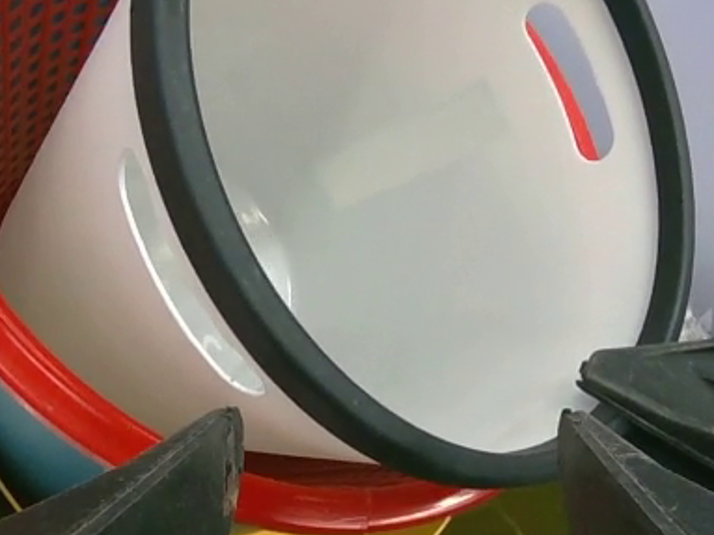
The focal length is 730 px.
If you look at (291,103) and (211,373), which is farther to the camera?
(291,103)

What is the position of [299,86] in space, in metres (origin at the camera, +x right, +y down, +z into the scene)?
(-0.019, -0.061, 0.256)

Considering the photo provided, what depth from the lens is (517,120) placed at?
0.276 meters

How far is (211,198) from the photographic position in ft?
0.506

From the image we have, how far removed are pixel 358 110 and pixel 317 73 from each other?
0.020 m

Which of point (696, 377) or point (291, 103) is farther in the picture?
point (291, 103)

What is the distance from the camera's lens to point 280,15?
0.804ft

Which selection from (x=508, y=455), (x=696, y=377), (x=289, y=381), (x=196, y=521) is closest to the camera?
(x=196, y=521)

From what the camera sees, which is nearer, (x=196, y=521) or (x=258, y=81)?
(x=196, y=521)

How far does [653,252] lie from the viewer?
0.262 meters

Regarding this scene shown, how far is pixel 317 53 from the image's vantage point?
0.846 ft

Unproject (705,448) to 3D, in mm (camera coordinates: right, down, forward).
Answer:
(102, 52, 200)

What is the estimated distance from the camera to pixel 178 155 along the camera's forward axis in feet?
0.503

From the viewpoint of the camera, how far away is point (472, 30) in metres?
0.273

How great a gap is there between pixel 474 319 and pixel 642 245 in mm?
73

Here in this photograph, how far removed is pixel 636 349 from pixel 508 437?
5.1cm

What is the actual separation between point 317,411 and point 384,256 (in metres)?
0.102

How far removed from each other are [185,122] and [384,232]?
0.115m

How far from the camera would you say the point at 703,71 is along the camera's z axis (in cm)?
77.2

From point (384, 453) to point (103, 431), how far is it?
65 millimetres

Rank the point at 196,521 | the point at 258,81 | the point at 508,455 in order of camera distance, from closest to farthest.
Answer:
the point at 196,521
the point at 508,455
the point at 258,81

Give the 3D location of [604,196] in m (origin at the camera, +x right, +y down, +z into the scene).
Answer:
(0.093, -0.027, 0.270)

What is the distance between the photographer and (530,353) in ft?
0.784
